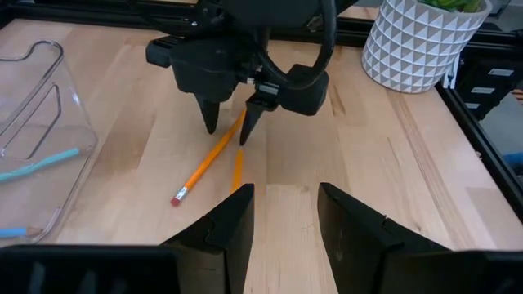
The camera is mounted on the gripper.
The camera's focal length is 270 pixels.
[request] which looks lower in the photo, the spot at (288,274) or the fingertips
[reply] the spot at (288,274)
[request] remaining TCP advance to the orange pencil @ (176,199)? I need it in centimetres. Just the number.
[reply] 13.4
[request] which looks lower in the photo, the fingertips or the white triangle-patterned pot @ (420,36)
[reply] the fingertips
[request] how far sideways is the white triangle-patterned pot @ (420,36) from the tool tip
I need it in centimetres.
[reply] 19.3 right
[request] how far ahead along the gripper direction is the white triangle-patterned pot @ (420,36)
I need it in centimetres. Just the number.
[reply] 27.6
